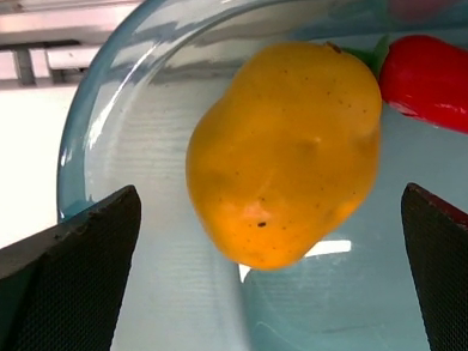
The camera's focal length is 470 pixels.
* **the red chili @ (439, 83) side relative to gripper (left/right):** Right.
* **the yellow pepper horizontal offset from tool tip:** Right by 0.6 cm.
